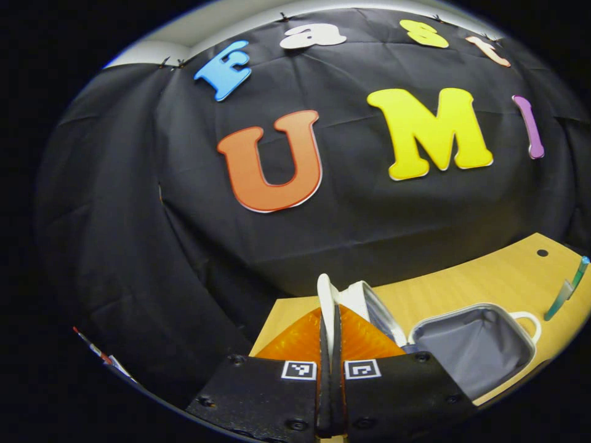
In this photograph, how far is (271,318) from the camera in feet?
1.671

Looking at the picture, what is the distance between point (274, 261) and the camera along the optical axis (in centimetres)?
56.4

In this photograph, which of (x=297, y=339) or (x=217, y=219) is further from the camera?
(x=217, y=219)

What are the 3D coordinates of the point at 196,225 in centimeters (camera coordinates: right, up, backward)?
(-32.5, -1.3, -57.9)

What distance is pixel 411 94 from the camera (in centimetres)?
35.0

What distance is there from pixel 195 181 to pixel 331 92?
0.491 metres

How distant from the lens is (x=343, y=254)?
1.688 feet

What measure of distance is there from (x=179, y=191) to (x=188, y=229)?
0.475 ft

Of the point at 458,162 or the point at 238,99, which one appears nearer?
the point at 458,162

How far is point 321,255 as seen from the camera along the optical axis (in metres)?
0.528

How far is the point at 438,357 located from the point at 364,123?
2.022 ft

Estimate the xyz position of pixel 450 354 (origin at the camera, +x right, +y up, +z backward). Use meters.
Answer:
(0.266, -0.286, -0.188)

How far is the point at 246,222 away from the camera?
550 mm

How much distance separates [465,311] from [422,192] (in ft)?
1.145

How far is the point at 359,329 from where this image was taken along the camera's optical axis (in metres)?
0.096

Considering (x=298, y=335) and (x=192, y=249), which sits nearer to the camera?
(x=298, y=335)

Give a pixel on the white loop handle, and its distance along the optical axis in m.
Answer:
[325, 295], 0.132 m

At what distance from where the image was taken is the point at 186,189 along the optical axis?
1.815 feet
